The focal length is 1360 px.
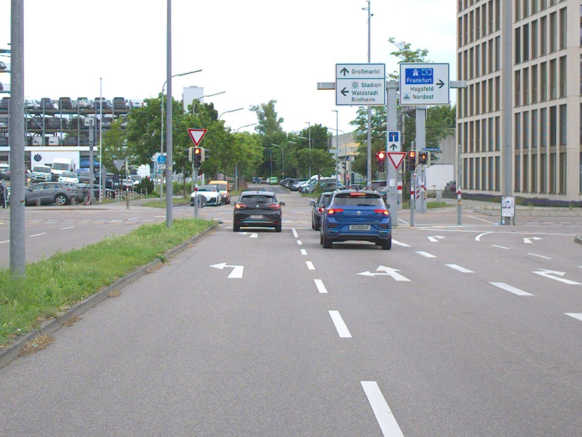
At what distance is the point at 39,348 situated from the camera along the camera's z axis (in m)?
12.2

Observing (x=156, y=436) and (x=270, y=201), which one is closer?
(x=156, y=436)

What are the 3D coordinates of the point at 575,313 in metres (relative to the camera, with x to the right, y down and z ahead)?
(3.58, 1.18, 17.14)

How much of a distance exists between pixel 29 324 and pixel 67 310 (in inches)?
57.7

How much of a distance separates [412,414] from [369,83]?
47.9 meters

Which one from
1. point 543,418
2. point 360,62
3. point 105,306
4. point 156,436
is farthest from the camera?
point 360,62

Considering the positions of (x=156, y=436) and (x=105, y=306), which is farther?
(x=105, y=306)

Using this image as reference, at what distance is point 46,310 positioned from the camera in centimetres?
1391

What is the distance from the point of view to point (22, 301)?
49.2ft

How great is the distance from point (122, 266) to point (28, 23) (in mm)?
6009

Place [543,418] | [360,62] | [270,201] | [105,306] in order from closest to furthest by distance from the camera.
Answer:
1. [543,418]
2. [105,306]
3. [270,201]
4. [360,62]

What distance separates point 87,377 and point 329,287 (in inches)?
399

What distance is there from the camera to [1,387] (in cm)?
1025

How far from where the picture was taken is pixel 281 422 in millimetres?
8974

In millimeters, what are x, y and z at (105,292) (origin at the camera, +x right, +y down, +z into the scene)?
(-2376, 939, 17389)

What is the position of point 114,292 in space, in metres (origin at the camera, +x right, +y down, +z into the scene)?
(-2.31, 0.96, 17.79)

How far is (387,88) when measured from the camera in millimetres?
56570

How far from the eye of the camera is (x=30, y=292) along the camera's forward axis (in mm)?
14984

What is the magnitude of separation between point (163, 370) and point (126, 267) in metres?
11.1

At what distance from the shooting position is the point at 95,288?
17.3 meters

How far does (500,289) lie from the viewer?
21317 mm

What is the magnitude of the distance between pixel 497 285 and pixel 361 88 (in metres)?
34.7
